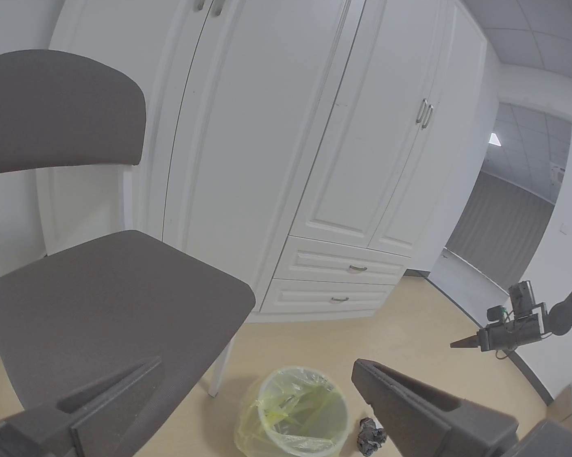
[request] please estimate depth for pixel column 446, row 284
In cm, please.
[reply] about 247.2 centimetres
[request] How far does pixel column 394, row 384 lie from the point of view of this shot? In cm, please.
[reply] about 5.9 centimetres
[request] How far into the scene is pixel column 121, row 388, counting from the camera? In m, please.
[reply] about 0.047 metres
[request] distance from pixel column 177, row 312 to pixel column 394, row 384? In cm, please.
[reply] about 29.6 centimetres
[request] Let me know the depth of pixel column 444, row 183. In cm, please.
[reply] about 94.0 centimetres
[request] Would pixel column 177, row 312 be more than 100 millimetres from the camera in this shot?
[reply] yes
